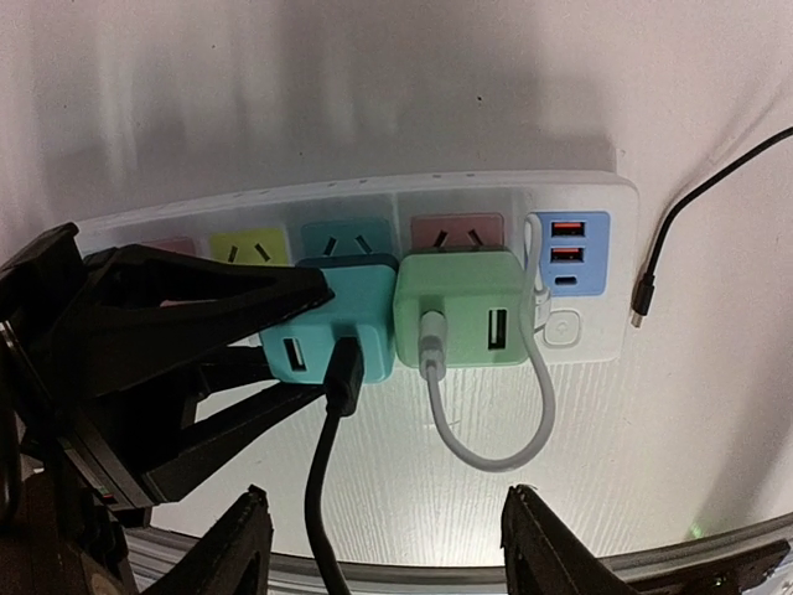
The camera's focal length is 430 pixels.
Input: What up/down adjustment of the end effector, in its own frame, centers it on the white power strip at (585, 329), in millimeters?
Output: 4 millimeters up.
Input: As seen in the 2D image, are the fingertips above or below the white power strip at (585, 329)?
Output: Below.
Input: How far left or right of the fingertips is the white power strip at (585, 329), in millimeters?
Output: 83 millimeters right.
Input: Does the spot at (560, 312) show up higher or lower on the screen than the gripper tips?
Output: Higher.
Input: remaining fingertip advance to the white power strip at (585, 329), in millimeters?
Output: ~79 millimeters.
